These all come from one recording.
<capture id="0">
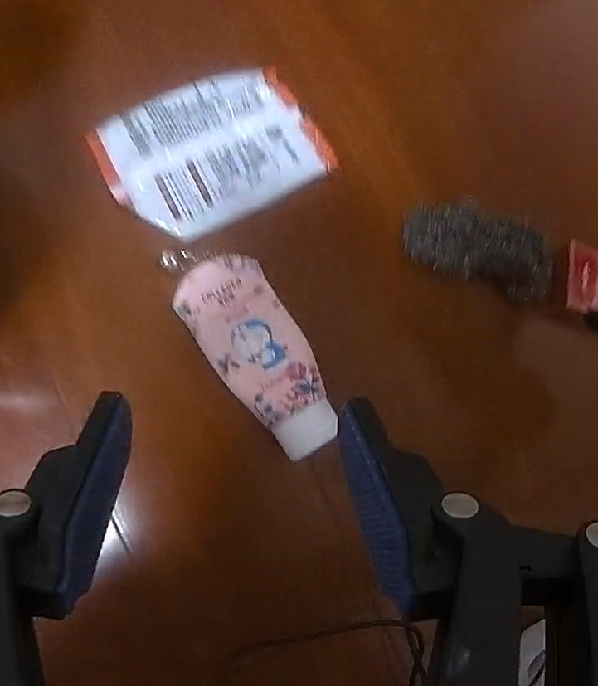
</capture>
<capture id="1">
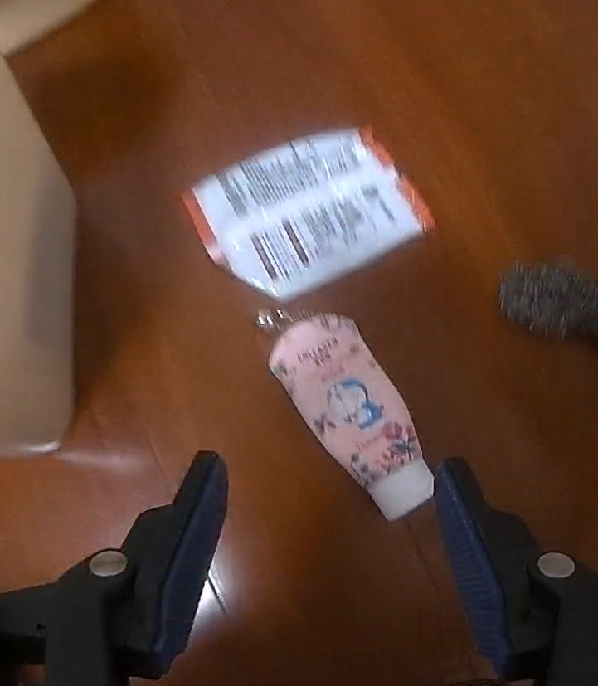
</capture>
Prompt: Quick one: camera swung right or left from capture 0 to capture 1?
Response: left

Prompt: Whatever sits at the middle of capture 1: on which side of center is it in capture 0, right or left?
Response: left

